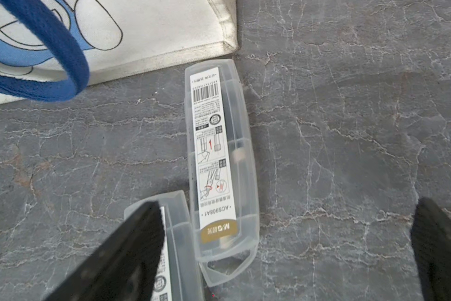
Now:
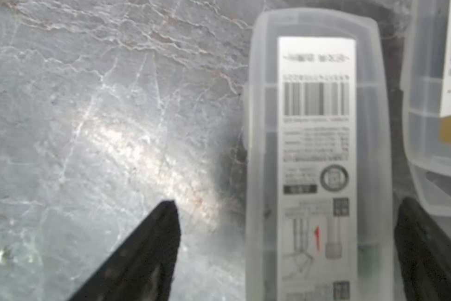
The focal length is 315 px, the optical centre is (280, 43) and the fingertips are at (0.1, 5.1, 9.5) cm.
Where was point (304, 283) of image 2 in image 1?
out of view
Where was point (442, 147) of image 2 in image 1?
[204, 244]
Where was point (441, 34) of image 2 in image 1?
[195, 188]
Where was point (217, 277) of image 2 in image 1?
out of view
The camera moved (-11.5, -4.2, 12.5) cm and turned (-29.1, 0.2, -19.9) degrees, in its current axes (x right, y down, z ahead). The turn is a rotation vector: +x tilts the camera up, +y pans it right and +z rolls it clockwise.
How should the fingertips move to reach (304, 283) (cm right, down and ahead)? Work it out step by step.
Same point in image 1: out of view, so can't triangulate
Estimated depth ≈ 9.4 cm
Right of the camera ≈ 0.7 cm
Down from the camera ≈ 6.7 cm
Offset = (right, down, depth) - fingertips = (0.7, 6.7, 9.4) - (0.1, 5.1, 9.5) = (0.6, 1.6, -0.1) cm
Would closing now pinch that exact spot? maybe
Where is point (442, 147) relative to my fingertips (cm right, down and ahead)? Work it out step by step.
Same point in image 1: (204, 244)
Lens distortion: small
With the camera's turn undone = (204, 244) rotated by (29.1, -0.2, 19.9) degrees = (184, 34)
Shift in x = 184 - 442 = -258 px
Pixels from centre = 184 - 280 = -96 px
Depth = (focal length × move right - pixels from centre × move ahead) / shift = (315 × (-11.5) - (-96) × 12.5) / (-258) = (-3622.5 - (-1200)) / (-258) = -2422.5 / (-258) = 9.4 cm
Right of the camera ≈ 4.8 cm
Down from the camera ≈ 2.9 cm
Offset = (right, down, depth) - fingertips = (4.8, 2.9, 9.4) - (0.1, 5.1, 9.5) = (4.7, -2.2, -0.1) cm
Would closing now pinch that exact spot? no
